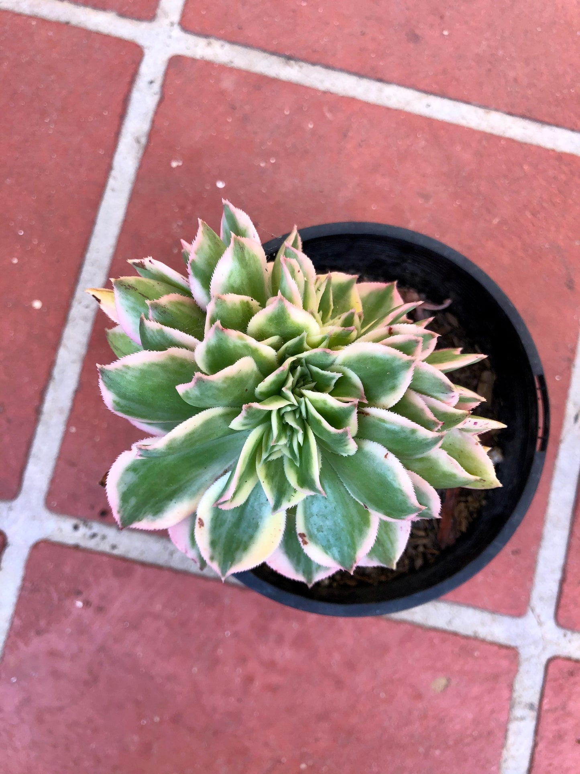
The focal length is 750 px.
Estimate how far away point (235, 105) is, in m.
0.42
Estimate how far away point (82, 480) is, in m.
0.41
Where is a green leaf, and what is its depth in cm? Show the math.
Pixel: (167, 482)
Endpoints: (111, 509), (244, 439)
Size in the image = sqrt((244 - 111)^2 + (509 - 439)^2) = 150 px
Real size: about 5.5 cm
Distance = focal length * real size / size in the image = 750 * 5.5 / 150 = 27.5 cm
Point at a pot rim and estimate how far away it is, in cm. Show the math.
Pixel: (537, 456)
Endpoints: (397, 611), (453, 249)
Size in the image = sqrt((453 - 397)^2 + (611 - 249)^2) = 366 px
Real size: about 16.5 cm
Distance = focal length * real size / size in the image = 750 * 16.5 / 366 = 33.8 cm
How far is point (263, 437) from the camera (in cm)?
26.7
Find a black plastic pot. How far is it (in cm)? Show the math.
Pixel: (509, 405)
Endpoints: (428, 601), (444, 244)
Size in the image = sqrt((444 - 428)^2 + (601 - 244)^2) = 357 px
Real size: about 16.8 cm
Distance = focal length * real size / size in the image = 750 * 16.8 / 357 = 35.3 cm
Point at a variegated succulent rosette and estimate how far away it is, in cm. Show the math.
Pixel: (281, 409)
Endpoints: (89, 291), (494, 486)
Size in the image = sqrt((494 - 89)^2 + (486 - 291)^2) = 449 px
Real size: about 16.2 cm
Distance = focal length * real size / size in the image = 750 * 16.2 / 449 = 27.1 cm
